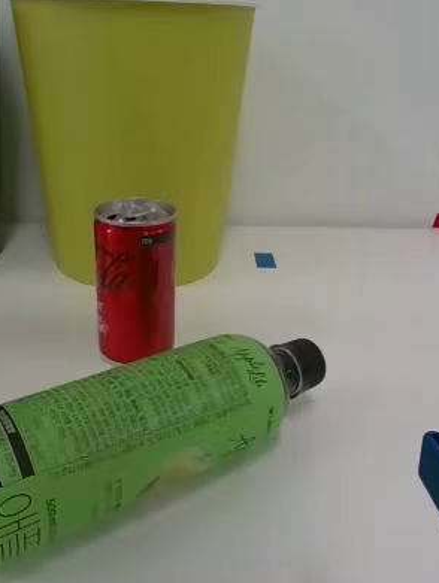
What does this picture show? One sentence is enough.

It shows a red can and a green bottle on a white surface in front of a large yellow-green container.

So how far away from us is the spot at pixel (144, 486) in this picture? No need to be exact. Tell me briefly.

Close to 10 inches.

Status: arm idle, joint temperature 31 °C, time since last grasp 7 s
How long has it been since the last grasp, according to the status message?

It has been 7 s since the last grasp.

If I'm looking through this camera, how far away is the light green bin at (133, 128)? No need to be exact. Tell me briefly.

I'd say 17 inches.

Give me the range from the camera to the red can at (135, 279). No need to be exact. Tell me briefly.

Somewhere near 14 inches.

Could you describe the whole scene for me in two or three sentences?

A green bottle with a black cap lies on its side on a white surface, with a red drink can standing just behind it. A large yellow-green bin-like container stands at the back near a pale wall. There is also a small blue patch on the surface and a bit of something blue at the right edge.

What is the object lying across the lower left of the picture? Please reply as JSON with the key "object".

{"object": "green bottle with a black cap"}

